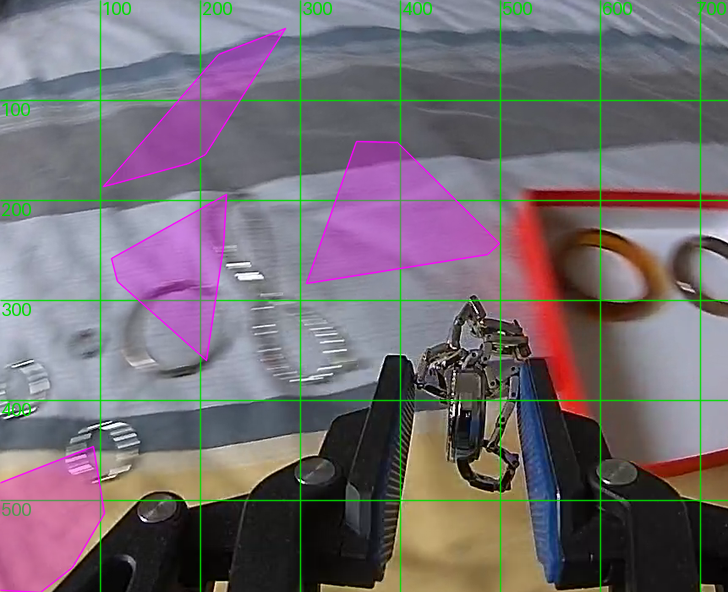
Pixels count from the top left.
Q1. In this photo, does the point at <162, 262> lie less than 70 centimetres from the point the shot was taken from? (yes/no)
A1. Yes

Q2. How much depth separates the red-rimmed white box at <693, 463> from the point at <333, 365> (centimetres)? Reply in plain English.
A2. 8.0 centimetres farther.

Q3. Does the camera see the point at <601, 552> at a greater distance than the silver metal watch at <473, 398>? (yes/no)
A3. No

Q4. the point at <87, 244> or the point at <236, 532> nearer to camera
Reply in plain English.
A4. The point at <236, 532> is closest.

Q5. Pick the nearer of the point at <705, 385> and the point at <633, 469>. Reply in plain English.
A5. The point at <633, 469> is closest.

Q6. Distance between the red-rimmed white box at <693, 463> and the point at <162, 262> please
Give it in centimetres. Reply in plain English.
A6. It's about 35.4 centimetres.

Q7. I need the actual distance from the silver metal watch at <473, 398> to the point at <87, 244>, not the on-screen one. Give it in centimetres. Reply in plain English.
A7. About 35.8 centimetres.

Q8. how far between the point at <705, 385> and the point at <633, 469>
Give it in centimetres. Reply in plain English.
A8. approx 27.2 centimetres

